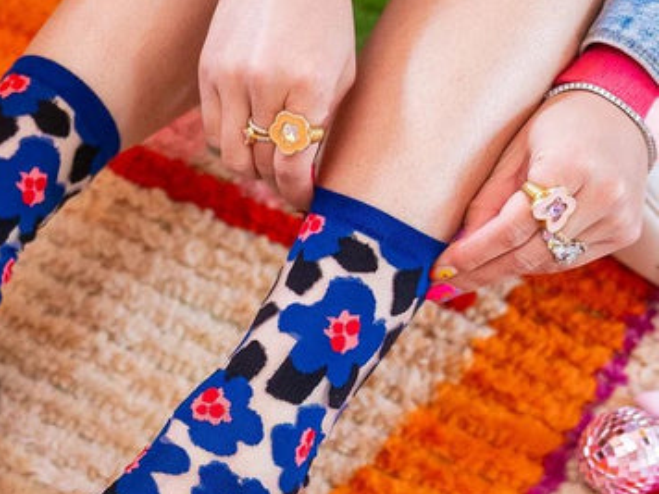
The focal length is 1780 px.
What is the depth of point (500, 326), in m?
1.071
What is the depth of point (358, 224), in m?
0.892
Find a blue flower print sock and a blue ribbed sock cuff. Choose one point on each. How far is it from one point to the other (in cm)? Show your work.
Blue flower print sock: at (276, 393), depth ~ 88.6 cm
Blue ribbed sock cuff: at (378, 228), depth ~ 89.1 cm
Offset in the image plane ~ 9.7 cm
Depth offset = 89.1 - 88.6 = 0.5 cm
Total distance = sqrt(offset in the image plane**2 + depth offset**2) = sqrt(9.7**2 + 0.5**2) = 9.7 cm
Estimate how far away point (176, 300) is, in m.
1.081
